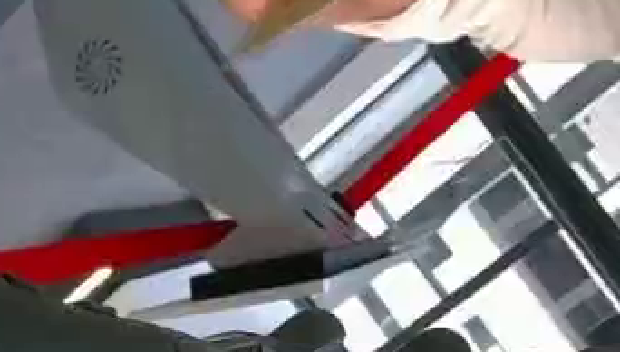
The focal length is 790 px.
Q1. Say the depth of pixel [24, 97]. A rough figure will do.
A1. 7 feet

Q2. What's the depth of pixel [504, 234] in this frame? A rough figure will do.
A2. 11 feet

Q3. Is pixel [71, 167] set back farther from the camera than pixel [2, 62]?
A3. yes

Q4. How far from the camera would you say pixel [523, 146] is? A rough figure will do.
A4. 11 feet

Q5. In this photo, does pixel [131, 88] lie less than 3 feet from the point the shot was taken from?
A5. no

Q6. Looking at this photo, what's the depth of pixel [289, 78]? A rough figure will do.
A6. 11 feet

